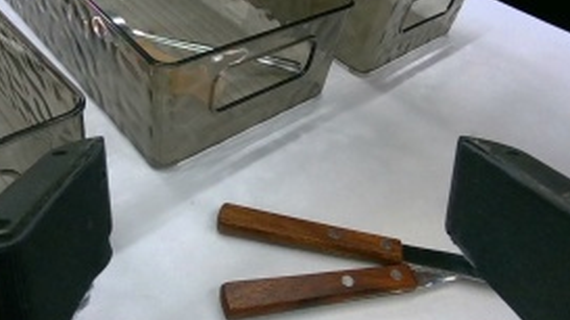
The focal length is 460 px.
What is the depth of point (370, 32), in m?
0.348
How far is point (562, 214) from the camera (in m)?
0.069
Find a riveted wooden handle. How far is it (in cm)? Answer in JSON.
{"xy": [249, 222], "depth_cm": 23.8}
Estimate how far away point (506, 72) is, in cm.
41.2
